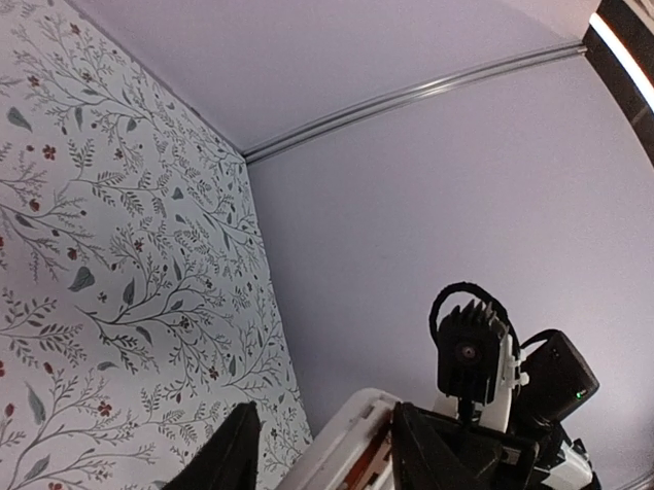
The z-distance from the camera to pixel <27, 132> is 0.225 m.
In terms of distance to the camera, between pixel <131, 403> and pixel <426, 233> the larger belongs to pixel <426, 233>.
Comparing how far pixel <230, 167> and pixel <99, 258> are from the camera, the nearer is pixel <99, 258>.
